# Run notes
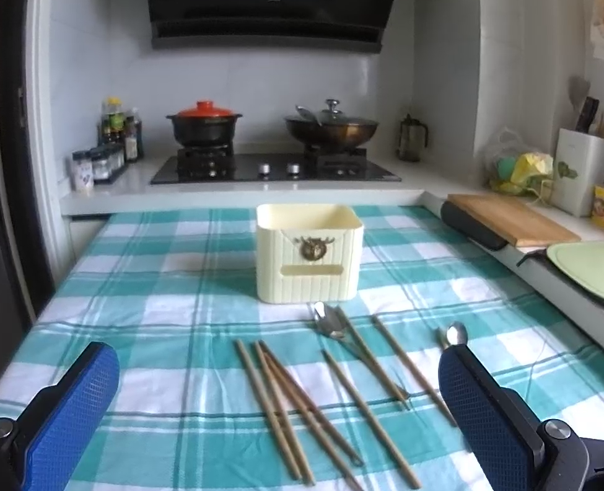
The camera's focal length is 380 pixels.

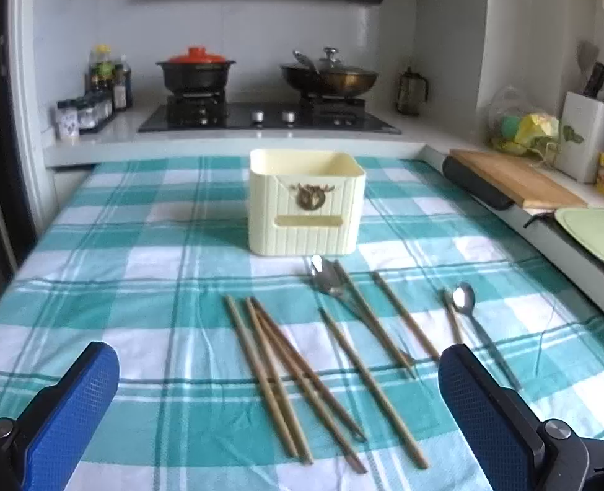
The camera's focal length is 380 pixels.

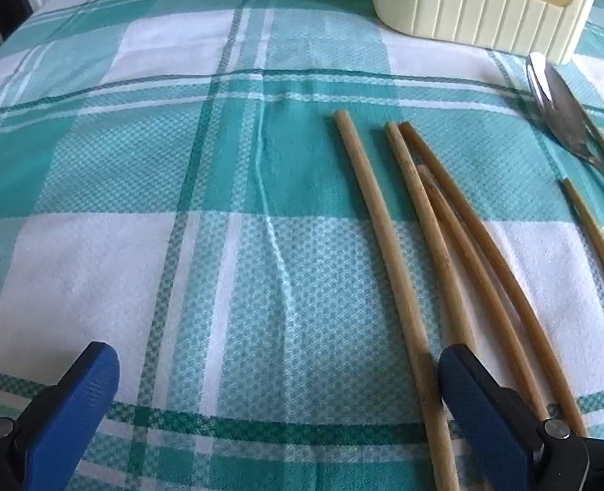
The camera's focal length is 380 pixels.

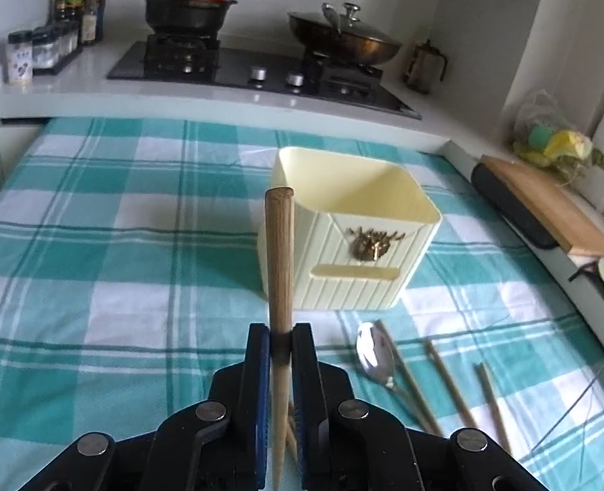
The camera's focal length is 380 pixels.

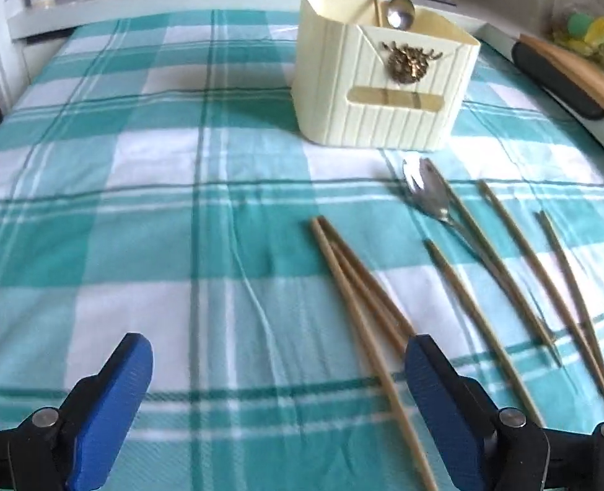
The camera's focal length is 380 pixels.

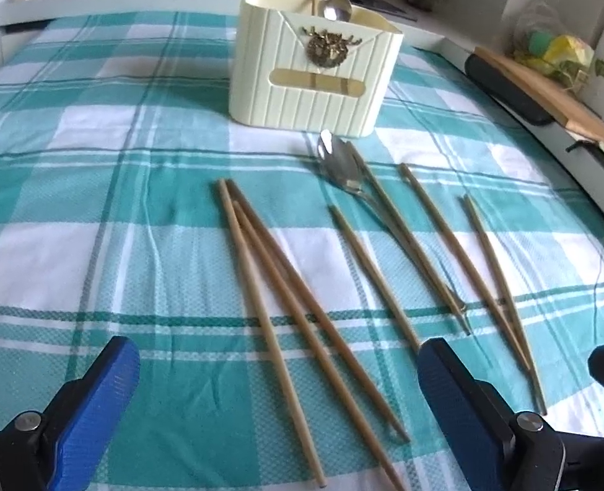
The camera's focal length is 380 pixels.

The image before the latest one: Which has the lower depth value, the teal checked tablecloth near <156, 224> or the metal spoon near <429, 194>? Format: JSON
{"result": "teal checked tablecloth"}
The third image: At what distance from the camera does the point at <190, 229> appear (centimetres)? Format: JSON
{"result_cm": 14.3}
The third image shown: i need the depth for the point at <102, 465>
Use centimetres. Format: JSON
{"result_cm": 9.7}
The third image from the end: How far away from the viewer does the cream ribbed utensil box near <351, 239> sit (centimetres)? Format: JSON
{"result_cm": 35.1}
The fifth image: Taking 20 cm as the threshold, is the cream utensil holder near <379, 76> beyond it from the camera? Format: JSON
{"result": true}
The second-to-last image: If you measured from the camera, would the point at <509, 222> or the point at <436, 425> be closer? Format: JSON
{"result": "point at <436, 425>"}
